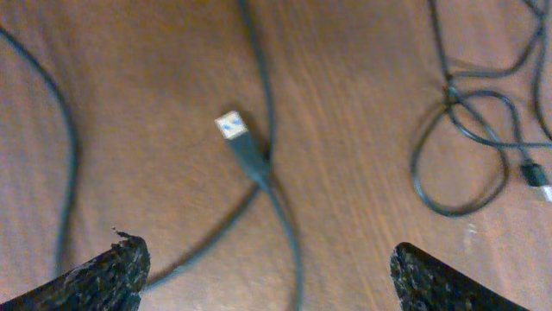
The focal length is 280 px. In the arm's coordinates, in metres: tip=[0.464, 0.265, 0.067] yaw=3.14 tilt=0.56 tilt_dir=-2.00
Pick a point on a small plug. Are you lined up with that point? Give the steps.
Small plug: at (531, 169)
Going straight down, the gripper lands at: (244, 219)
Error right in the picture ≈ 0.217 m
Error up in the picture ≈ 0.029 m
Picture right, in the arm's axes = (cos(yaw), sin(yaw)) = (cos(3.14), sin(3.14)) = (-1.000, 0.002)
Picture up, in the arm's axes = (-sin(yaw), cos(yaw)) = (-0.002, -1.000)
Move = error right · picture right + error up · picture up = 0.217 · (-1.000, 0.002) + 0.029 · (-0.002, -1.000) = (-0.217, -0.029) m
New position = tip + move = (0.464, 0.265) + (-0.217, -0.029) = (0.247, 0.236) m
Length of the move = √((-0.217)² + (-0.029)²) = 0.219 m
Lined up (within 0.02 m)? 0.219 ≥ 0.02, so no
